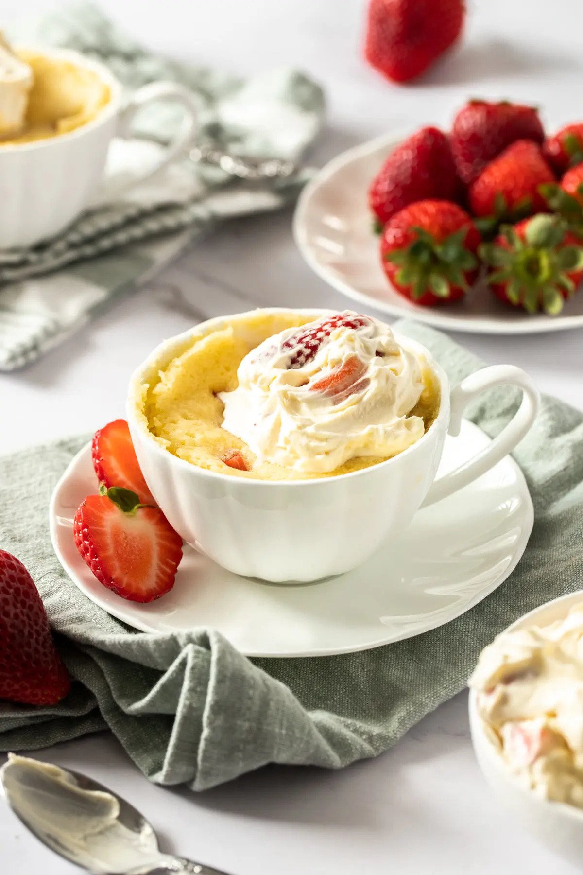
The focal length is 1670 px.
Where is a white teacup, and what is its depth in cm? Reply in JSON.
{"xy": [319, 504], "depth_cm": 49.6}
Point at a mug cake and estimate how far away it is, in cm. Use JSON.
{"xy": [290, 397], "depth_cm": 51.4}
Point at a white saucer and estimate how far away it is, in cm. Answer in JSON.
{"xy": [347, 600], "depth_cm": 51.7}
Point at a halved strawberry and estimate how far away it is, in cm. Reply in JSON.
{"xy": [128, 544], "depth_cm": 52.2}
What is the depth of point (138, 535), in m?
0.524
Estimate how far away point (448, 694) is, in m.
0.495
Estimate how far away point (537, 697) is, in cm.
44.0
